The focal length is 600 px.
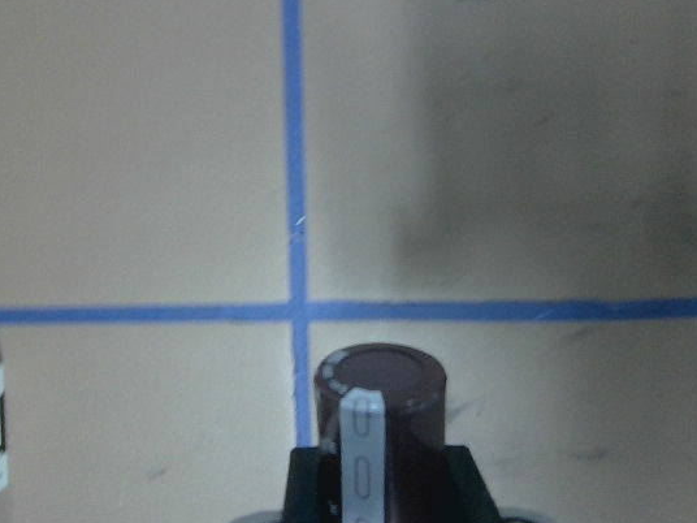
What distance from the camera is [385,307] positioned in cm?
30.9

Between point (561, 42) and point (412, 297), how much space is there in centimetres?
14.0

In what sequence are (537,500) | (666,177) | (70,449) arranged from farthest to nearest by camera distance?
(70,449), (537,500), (666,177)

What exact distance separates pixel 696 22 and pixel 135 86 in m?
0.27

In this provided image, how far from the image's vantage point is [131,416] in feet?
1.09

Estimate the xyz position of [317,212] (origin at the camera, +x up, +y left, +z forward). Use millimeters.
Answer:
(25, 16, 308)

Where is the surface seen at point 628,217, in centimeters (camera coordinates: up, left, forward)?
(2.1, -13.4, 29.1)

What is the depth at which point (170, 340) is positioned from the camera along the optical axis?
0.32m

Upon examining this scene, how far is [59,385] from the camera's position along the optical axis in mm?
335

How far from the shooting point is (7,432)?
0.34m

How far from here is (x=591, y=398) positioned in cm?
30.2

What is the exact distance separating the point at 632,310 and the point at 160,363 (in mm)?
245

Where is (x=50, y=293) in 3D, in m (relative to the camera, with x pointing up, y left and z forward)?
(-0.018, 0.166, 0.330)

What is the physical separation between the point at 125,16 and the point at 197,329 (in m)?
0.17

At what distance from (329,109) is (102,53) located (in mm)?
124

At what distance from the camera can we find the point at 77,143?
12.54 inches

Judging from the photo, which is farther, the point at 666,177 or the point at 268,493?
the point at 268,493

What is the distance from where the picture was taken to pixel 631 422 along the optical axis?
301mm

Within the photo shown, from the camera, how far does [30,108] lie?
0.32m

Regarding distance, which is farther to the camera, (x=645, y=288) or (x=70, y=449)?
(x=70, y=449)

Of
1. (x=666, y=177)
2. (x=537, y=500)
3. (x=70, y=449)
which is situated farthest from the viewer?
(x=70, y=449)

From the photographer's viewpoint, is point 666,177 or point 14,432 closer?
point 666,177

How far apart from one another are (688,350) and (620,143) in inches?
4.15
